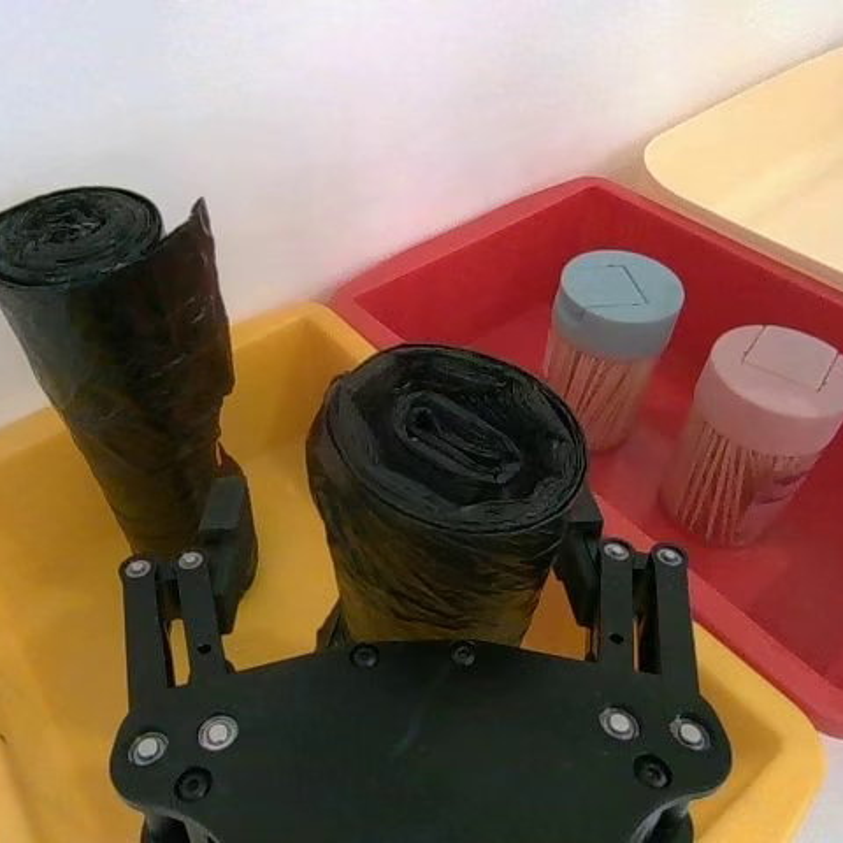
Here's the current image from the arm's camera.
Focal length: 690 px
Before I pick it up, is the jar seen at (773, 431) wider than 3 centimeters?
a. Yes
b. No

a

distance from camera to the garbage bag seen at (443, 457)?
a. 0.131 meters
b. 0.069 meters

a

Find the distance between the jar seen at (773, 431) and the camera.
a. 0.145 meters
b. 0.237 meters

b

